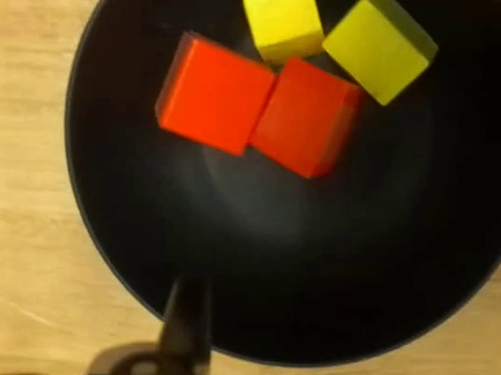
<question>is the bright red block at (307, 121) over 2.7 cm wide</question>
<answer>Yes.</answer>
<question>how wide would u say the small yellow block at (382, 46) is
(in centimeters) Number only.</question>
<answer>3.7</answer>
